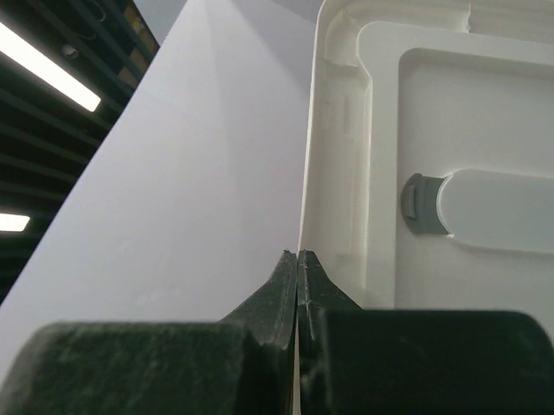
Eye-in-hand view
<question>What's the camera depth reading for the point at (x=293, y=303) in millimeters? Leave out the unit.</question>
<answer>93</answer>
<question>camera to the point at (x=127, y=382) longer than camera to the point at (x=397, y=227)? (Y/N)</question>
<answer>N</answer>
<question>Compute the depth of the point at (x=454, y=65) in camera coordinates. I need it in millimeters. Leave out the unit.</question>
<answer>189</answer>
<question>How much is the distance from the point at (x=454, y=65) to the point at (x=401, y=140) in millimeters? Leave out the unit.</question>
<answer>52</answer>
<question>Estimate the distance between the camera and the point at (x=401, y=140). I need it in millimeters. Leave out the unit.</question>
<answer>181</answer>
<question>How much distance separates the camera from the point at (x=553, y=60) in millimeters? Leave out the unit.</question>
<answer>182</answer>
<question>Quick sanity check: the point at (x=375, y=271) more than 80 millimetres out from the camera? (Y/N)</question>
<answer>Y</answer>
